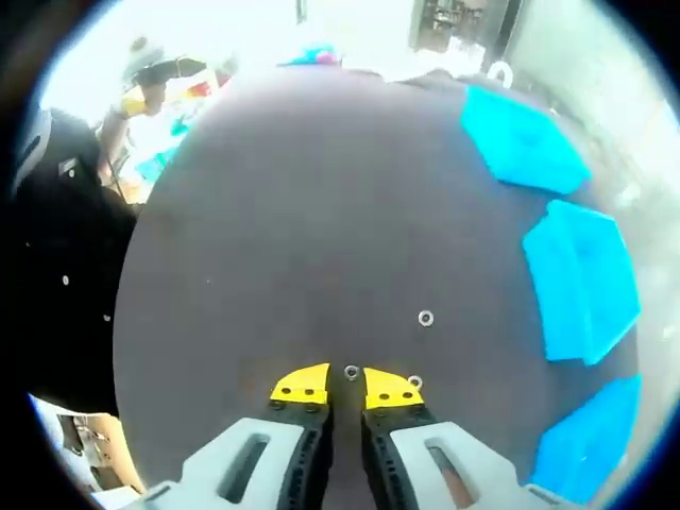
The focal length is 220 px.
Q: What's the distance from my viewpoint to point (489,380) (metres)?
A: 0.11 metres
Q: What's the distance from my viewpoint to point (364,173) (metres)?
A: 0.17 metres
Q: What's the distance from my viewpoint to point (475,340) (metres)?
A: 0.13 metres
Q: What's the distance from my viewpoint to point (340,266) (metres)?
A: 0.14 metres
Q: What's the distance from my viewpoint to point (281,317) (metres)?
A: 0.13 metres
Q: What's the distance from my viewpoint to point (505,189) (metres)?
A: 0.18 metres
